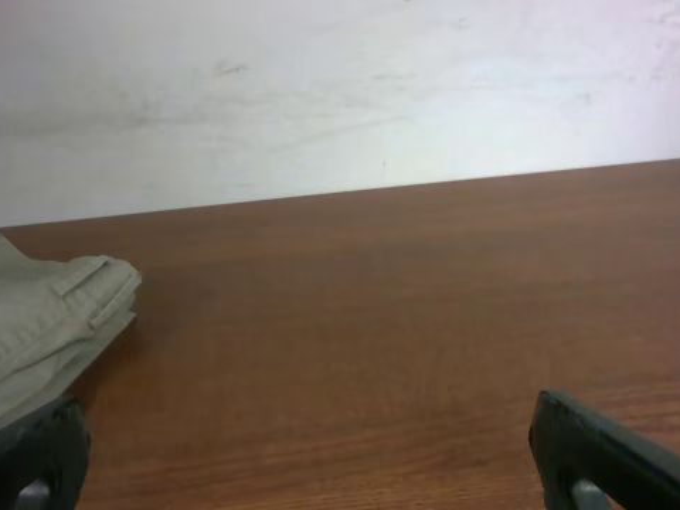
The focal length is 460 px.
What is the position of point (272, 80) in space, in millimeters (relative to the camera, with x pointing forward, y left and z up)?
(558, 83, 214)

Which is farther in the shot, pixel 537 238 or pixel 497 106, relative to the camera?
pixel 497 106

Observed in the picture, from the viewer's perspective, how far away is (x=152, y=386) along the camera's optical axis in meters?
0.33

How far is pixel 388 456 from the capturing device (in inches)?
10.96

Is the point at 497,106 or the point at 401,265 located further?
the point at 497,106

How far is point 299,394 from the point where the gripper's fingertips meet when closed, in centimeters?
23.8

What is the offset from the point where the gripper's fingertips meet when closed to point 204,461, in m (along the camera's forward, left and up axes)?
(0.183, 0.077, -0.093)

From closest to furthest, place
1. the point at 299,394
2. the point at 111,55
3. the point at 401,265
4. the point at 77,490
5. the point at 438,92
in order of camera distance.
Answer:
the point at 77,490, the point at 299,394, the point at 401,265, the point at 111,55, the point at 438,92

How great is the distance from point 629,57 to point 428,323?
476 mm

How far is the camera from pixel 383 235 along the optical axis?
0.52m

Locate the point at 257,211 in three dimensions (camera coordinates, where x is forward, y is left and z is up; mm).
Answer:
(594, 108, 56)

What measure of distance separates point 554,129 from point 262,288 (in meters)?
0.46

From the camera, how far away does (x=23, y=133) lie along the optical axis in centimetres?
54.9

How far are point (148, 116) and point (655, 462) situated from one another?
603 millimetres

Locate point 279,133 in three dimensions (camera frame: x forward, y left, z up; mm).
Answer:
(591, 78, 156)

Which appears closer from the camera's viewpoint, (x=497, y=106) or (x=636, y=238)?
(x=636, y=238)

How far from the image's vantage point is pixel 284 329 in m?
0.39

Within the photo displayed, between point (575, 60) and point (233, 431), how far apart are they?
1.948ft

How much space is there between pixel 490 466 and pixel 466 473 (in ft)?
0.05

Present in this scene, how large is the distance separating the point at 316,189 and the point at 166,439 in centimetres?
41.1

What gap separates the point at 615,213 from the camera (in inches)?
21.50

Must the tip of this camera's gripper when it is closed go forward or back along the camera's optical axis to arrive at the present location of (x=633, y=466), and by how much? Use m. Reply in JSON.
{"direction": "back", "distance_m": 0.026}

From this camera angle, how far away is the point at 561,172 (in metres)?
0.66

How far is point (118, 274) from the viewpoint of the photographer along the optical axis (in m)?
0.33

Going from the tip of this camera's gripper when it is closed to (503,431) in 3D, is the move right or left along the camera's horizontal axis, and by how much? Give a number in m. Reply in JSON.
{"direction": "right", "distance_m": 0.108}

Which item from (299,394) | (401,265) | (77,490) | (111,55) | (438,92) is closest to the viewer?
(77,490)

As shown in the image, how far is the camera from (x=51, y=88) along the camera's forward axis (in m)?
0.53
